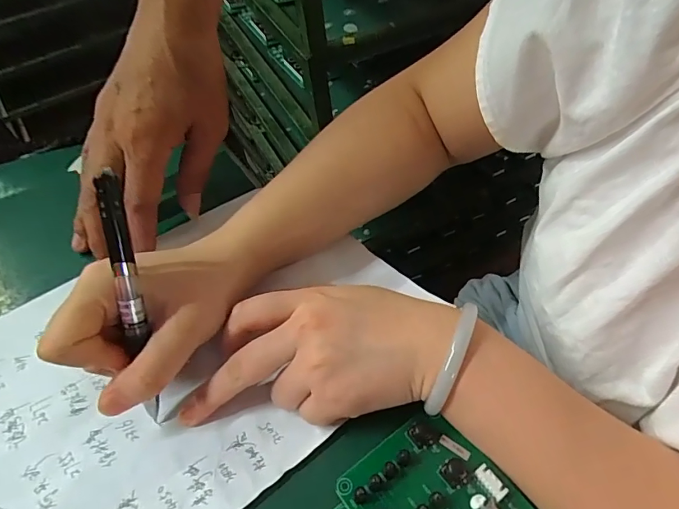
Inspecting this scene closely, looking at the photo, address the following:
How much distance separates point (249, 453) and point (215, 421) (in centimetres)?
2.9

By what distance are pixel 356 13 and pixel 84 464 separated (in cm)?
49.9

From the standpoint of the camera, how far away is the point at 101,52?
1.560 meters

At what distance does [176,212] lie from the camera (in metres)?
0.383

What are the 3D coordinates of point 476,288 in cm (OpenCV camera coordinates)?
(17.7, 4.4, 55.9)

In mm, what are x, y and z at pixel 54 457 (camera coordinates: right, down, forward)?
(-158, 113, 265)

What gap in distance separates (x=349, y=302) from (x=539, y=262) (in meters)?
0.132

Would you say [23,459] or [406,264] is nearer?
[23,459]

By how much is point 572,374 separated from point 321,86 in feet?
1.221

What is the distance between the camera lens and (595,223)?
24.6cm

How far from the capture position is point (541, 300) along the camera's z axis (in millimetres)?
283

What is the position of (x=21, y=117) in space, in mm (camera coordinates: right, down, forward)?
(-994, -431, 1501)

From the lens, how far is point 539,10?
0.740ft

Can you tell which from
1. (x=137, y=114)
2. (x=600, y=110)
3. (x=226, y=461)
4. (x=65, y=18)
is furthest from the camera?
(x=65, y=18)

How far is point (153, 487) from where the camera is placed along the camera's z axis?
25.1cm

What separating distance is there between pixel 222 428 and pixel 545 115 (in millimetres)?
268

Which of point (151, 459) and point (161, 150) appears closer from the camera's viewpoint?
point (151, 459)

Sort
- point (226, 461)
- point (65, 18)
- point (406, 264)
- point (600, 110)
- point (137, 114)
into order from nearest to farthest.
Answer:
point (600, 110) → point (226, 461) → point (137, 114) → point (406, 264) → point (65, 18)

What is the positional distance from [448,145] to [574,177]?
0.400ft

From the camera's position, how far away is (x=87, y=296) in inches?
9.41

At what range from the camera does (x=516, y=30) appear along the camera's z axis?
0.240 meters

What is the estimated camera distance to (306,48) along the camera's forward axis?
0.448 m

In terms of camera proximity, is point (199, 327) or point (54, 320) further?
point (199, 327)
